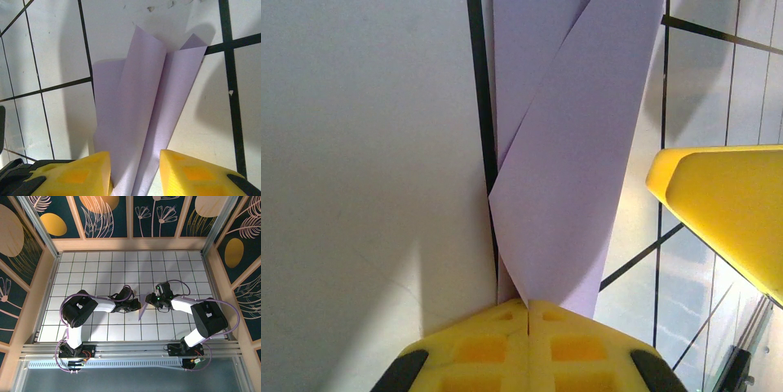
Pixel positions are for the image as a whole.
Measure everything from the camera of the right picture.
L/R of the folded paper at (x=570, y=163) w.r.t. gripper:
right
